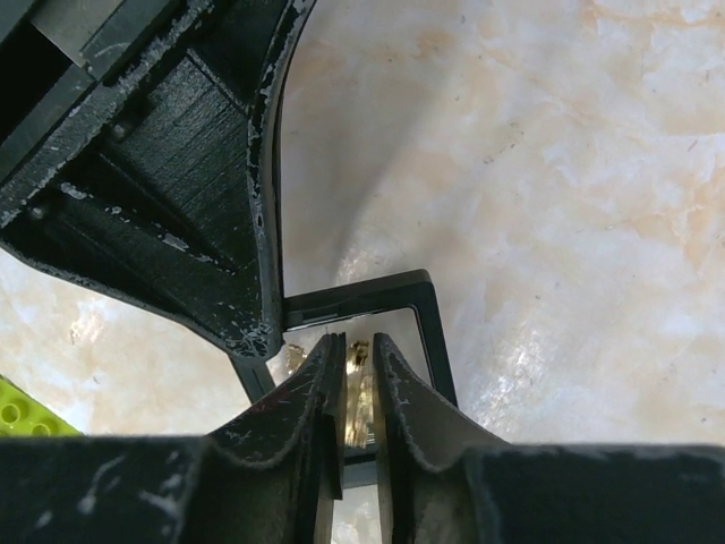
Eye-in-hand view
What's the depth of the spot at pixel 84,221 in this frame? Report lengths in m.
0.116 m
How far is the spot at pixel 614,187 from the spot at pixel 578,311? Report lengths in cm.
4.8 cm
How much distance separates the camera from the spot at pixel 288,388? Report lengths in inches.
3.9 in
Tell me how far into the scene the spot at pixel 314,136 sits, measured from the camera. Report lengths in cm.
19.3 cm
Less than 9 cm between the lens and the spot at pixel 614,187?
no
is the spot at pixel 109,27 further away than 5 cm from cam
yes
